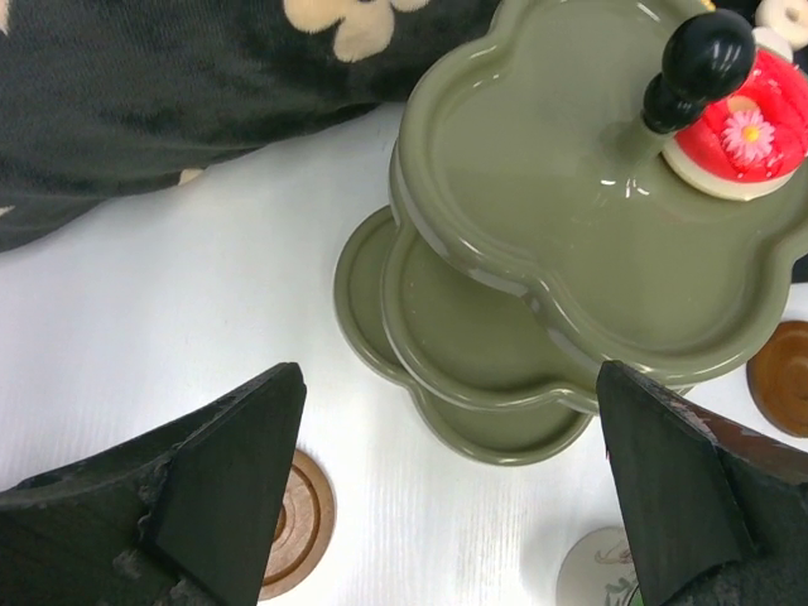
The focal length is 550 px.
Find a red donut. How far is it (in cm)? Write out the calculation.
Location: (740, 152)
Endpoints: (702, 189), (806, 79)
Size in the image = sqrt((806 - 702)^2 + (189 - 79)^2) = 151 px
Physical size: about 6.4 cm
Distance = focal length * physical size / size in the image = 550 * 6.4 / 151 = 23.3 cm
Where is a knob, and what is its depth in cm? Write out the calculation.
Location: (710, 51)
Endpoints: (670, 38), (716, 98)
Size in the image = sqrt((716 - 670)^2 + (98 - 38)^2) = 76 px
Physical size: about 2.5 cm
Distance = focal length * physical size / size in the image = 550 * 2.5 / 76 = 18.1 cm
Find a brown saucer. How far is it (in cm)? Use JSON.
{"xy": [799, 371], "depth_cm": 50.7}
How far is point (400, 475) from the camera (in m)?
0.426
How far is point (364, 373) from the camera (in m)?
0.440
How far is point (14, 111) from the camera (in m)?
0.281
